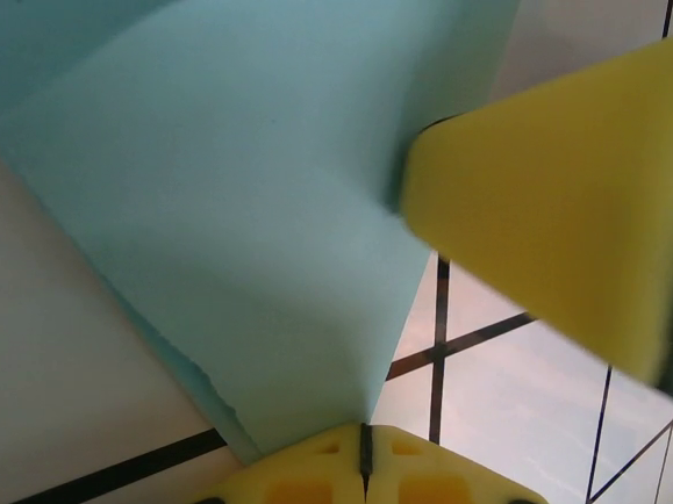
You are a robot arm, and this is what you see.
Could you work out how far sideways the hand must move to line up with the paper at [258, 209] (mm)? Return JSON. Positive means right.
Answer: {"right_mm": -17}
